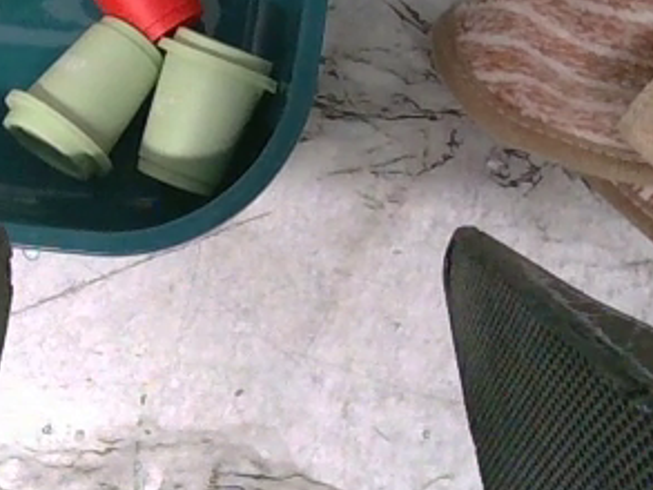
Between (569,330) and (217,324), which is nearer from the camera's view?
(569,330)

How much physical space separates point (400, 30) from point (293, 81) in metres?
0.082

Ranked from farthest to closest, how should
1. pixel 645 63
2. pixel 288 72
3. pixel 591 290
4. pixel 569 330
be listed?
pixel 591 290, pixel 645 63, pixel 288 72, pixel 569 330

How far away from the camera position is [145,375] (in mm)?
268

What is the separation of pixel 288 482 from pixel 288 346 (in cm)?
3.9

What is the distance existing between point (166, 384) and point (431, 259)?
0.089 meters

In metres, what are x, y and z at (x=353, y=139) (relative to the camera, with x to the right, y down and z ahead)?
(0.008, -0.033, 0.274)

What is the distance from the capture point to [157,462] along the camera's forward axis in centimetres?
26.6

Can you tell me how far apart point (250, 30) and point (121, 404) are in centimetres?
12.2

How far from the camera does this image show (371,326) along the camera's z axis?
0.889 feet

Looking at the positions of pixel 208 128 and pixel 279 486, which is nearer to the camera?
pixel 208 128

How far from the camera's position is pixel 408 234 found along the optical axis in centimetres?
27.3

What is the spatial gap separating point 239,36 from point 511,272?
0.171 meters

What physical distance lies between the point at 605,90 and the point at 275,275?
10.9 centimetres

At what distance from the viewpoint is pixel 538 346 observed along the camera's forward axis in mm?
109

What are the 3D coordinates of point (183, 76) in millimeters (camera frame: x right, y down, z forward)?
(-41, -48, 243)

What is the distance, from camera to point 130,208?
0.265 m

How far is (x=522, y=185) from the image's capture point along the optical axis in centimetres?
27.5

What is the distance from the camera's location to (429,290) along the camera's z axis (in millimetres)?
272

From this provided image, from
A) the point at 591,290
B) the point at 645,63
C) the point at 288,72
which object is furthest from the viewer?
the point at 591,290

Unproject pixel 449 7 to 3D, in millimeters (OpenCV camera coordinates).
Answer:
(36, -71, 260)

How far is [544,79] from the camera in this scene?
0.792 ft

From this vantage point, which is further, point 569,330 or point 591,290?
point 591,290
